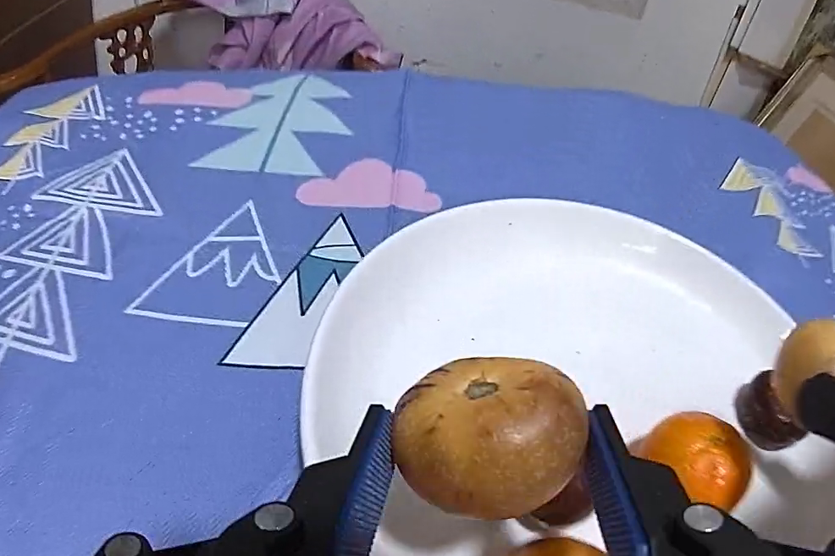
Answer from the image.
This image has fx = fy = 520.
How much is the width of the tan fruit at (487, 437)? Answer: approx. 1.7 inches
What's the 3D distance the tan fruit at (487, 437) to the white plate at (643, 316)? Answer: approx. 7.5 inches
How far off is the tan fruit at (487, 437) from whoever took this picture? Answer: approx. 4.0 inches
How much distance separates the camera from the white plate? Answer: approx. 10.7 inches
